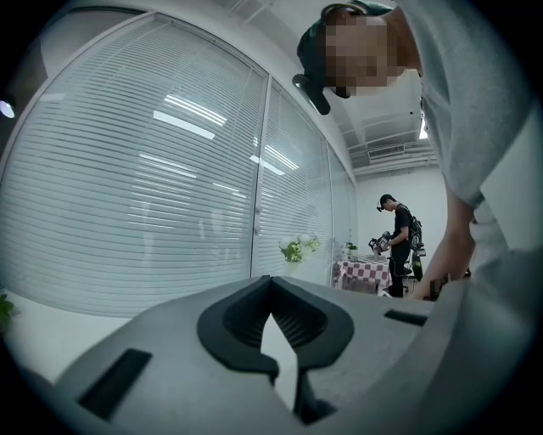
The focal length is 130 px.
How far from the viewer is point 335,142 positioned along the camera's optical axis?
5.841 ft

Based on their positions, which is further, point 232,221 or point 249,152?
point 249,152

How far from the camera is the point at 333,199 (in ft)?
4.615

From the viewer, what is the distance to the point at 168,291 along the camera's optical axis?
305mm

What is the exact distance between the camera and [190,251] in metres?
0.382

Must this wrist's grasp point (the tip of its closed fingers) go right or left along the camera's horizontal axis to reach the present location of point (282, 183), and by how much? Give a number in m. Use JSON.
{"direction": "right", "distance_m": 0.060}

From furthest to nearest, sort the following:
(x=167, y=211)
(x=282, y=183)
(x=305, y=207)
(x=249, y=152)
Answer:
(x=305, y=207)
(x=282, y=183)
(x=249, y=152)
(x=167, y=211)

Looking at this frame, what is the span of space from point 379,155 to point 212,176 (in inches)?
137.47

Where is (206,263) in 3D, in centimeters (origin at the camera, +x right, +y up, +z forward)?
(-23.0, -16.8, 42.0)

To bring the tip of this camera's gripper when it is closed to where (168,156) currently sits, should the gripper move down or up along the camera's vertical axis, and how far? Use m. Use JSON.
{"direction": "up", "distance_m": 0.254}

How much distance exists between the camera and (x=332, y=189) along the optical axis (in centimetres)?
141.1

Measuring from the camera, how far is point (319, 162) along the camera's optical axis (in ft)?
3.952

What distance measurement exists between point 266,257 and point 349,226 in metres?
1.918

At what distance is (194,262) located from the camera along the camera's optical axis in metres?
0.388

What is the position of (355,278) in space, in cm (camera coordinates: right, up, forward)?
(94.6, -67.8, 119.6)

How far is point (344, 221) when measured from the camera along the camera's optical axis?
70.02 inches

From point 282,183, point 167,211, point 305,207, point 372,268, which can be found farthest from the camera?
point 372,268

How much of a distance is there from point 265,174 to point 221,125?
1.050ft

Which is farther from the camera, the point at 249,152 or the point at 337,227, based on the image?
the point at 337,227

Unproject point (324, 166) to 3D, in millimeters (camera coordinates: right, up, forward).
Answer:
(589, 551, 1295)

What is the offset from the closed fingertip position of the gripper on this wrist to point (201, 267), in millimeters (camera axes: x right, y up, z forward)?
(-250, -122, 293)

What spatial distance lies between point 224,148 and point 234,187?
0.177 m

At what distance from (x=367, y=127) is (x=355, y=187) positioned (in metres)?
1.427

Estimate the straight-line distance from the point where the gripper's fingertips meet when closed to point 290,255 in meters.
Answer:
0.363

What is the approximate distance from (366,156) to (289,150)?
3131 millimetres

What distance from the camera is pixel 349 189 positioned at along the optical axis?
2.233 meters

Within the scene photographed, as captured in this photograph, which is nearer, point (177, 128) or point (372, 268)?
point (177, 128)
